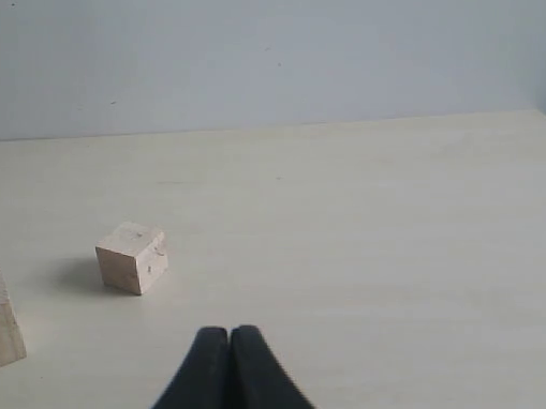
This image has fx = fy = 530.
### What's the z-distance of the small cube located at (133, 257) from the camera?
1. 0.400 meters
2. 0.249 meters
1

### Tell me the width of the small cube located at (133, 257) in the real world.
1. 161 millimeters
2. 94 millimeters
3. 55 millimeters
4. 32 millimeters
3

